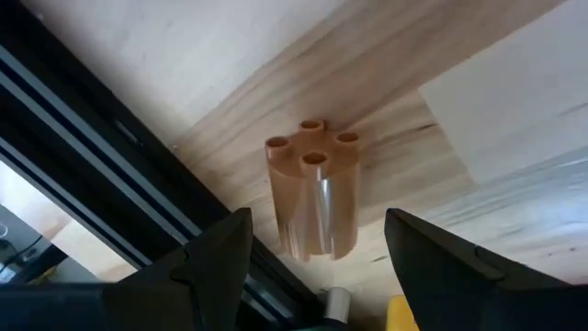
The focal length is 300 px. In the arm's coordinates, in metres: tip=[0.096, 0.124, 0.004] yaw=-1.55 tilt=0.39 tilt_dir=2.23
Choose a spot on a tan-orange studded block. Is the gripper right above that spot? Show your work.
Tan-orange studded block: at (312, 188)
Spot straight below the gripper: (323, 220)
Offset right in the image ≈ -0.003 m
Offset up in the image ≈ 0.021 m
Image right, in the arm's axes = (cos(yaw), sin(yaw)) = (cos(-1.55), sin(-1.55)) = (0.021, -1.000)
Image up, in the arm's axes = (-sin(yaw), cos(yaw)) = (1.000, 0.021)
Move = offset right · image right + offset up · image up = -0.003 · (0.021, -1.000) + 0.021 · (1.000, 0.021) = (0.021, 0.003) m
New position = tip + move = (0.096, 0.124) + (0.021, 0.003) = (0.117, 0.127) m
Length of the move = √(0.021² + 0.003²) = 0.021 m
Lined up (within 0.02 m)? 0.021 ≥ 0.02, so no
